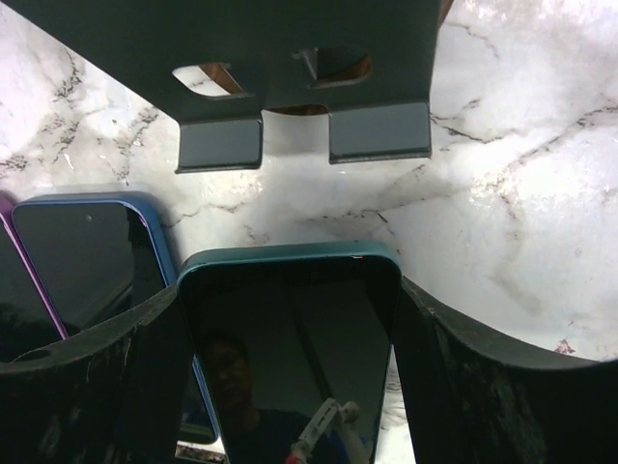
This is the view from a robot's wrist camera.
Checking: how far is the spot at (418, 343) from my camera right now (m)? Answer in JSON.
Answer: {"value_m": 0.105}
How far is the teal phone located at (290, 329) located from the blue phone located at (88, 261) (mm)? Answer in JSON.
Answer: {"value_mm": 99}
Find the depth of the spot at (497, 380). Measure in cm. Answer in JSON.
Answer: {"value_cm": 6.0}
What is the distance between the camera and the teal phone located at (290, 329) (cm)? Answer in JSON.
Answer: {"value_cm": 13.7}
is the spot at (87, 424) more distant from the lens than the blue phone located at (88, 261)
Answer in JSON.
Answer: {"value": false}
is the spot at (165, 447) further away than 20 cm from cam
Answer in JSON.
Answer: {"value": false}
